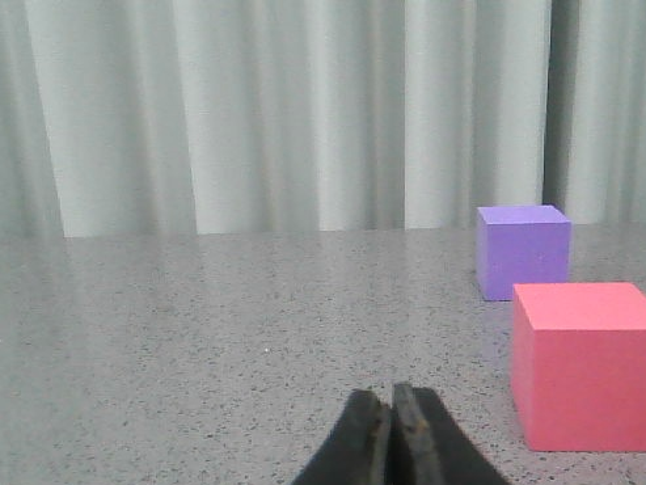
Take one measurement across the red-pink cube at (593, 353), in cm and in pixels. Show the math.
Real size ≈ 8.1 cm
Edge pixels: (593, 283), (593, 450)
Apparent size = 450 − 283 = 167 px
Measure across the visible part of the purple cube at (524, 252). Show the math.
Real size ≈ 6.7 cm
Edge pixels: (477, 252), (568, 252)
Apparent size = 568 − 477 = 91 px
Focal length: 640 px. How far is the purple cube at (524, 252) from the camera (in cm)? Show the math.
Depth = focal length × real size / apparent size = 640 × 6.7 / 91 = 47.1 cm
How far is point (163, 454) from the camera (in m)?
0.303
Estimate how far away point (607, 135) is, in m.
0.688
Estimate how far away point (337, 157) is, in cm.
68.5
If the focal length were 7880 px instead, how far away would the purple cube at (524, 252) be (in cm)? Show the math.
Depth = focal length × real size / apparent size = 7880 × 6.7 / 91 = 580.2 cm
